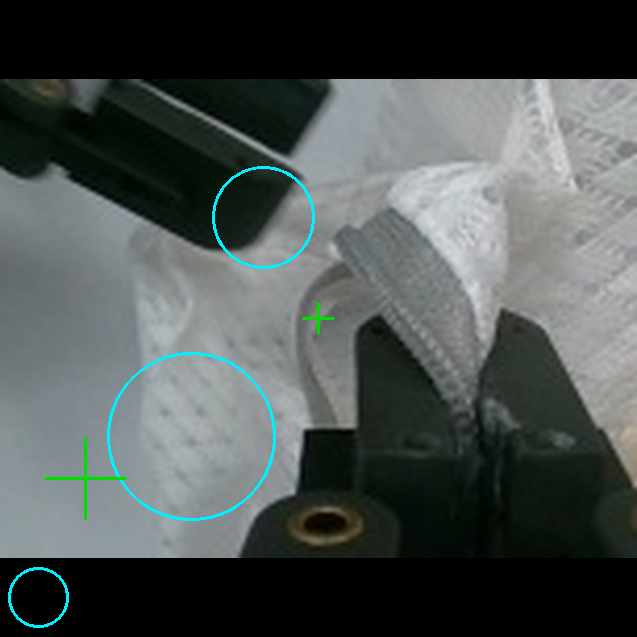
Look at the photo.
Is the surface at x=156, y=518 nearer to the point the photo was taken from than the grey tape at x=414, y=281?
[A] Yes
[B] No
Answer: [B]
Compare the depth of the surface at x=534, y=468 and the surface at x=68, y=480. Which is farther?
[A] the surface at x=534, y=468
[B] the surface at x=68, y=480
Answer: [B]
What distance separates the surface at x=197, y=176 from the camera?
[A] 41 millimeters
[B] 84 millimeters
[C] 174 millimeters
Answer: [C]
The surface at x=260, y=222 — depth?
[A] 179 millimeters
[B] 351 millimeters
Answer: [A]
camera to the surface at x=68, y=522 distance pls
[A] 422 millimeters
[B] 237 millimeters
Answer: [B]
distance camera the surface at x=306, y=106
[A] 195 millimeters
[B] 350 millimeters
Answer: [A]
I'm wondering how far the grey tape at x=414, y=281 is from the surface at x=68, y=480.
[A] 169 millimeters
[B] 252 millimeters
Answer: [A]
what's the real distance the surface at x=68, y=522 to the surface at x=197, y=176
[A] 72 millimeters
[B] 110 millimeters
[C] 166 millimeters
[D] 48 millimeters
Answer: [B]
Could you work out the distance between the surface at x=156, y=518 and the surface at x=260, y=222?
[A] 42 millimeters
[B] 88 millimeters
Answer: [B]
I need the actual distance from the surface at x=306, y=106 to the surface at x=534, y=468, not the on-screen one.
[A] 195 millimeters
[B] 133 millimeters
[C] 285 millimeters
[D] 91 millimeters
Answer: [B]
